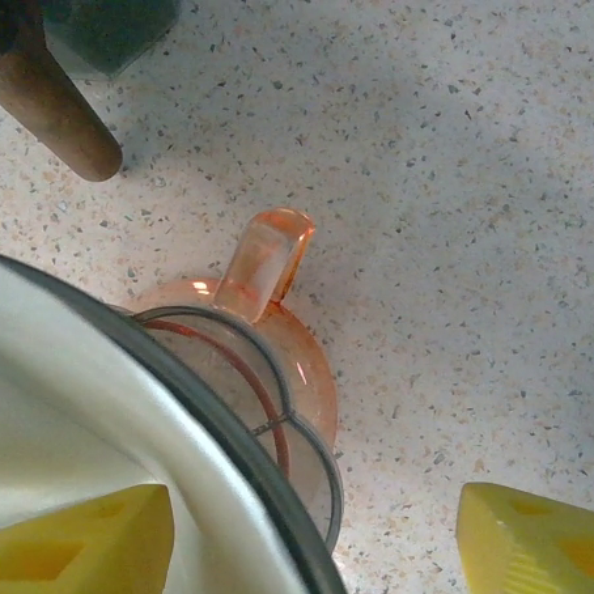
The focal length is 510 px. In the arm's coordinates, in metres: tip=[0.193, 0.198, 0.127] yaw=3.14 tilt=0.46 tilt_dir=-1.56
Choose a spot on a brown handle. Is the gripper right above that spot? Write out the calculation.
Brown handle: at (32, 92)
Spot straight below the gripper: (314, 465)
Offset right in the image ≈ -0.073 m
Offset up in the image ≈ 0.095 m
Image right, in the arm's axes = (cos(yaw), sin(yaw)) = (cos(3.14), sin(3.14)) = (-1.000, 0.002)
Image up, in the arm's axes = (-sin(yaw), cos(yaw)) = (-0.002, -1.000)
Move = offset right × image right + offset up × image up = -0.073 × (-1.000, 0.002) + 0.095 × (-0.002, -1.000) = (0.073, -0.095) m
Goal = tip + move = (0.193, 0.198) + (0.073, -0.095) = (0.266, 0.103) m
Distance to move = √(0.073² + (-0.095)²) = 0.120 m
Lined up (within 0.02 m)? 0.120 ≥ 0.02, so no
